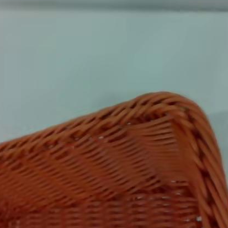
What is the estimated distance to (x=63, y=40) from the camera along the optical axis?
427mm

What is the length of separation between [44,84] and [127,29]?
0.392ft

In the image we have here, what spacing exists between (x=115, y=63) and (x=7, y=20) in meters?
0.19

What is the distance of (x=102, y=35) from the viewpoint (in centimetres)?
41.3

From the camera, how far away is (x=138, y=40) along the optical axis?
1.287ft

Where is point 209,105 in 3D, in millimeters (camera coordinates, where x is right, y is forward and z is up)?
(95, 332, 9)

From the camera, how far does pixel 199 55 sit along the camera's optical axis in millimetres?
359

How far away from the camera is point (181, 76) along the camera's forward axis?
35.5 centimetres

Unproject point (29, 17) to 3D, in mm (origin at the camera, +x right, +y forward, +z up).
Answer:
(-116, 469, 133)

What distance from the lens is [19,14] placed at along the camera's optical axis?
1.565ft

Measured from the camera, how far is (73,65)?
40.4 centimetres

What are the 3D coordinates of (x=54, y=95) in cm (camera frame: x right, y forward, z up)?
(-6.8, 39.1, 2.1)

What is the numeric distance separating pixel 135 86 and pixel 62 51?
0.371 ft

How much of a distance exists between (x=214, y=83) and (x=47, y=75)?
7.68 inches

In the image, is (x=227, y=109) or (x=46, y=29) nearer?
(x=227, y=109)

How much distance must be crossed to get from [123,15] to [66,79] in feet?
0.36

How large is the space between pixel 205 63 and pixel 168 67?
39 mm

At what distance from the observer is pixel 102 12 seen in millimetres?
436

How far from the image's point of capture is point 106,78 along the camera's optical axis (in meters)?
0.38
